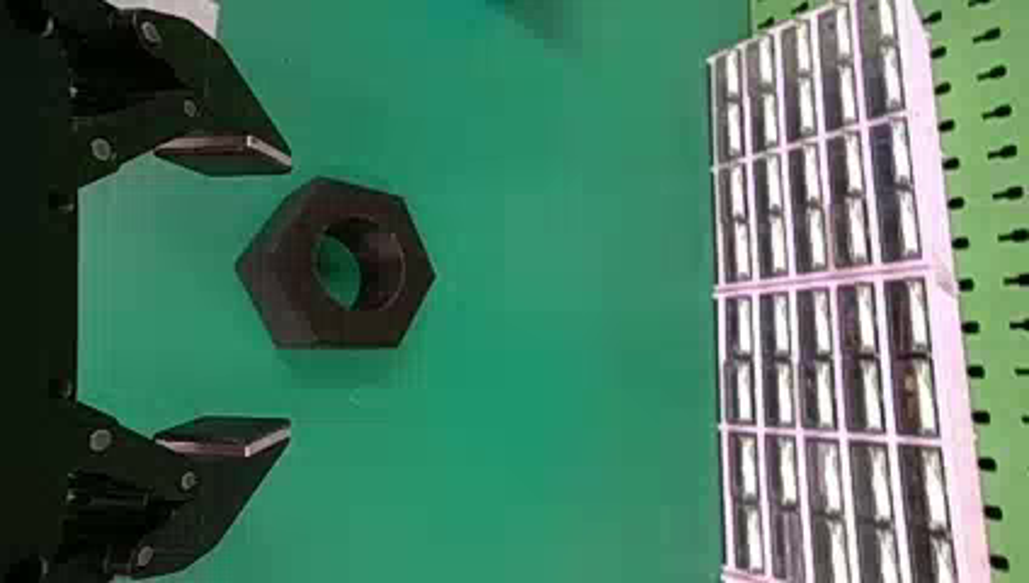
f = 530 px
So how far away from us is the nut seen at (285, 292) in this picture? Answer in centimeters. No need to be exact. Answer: Roughly 25 centimeters.
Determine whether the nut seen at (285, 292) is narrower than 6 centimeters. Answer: No.
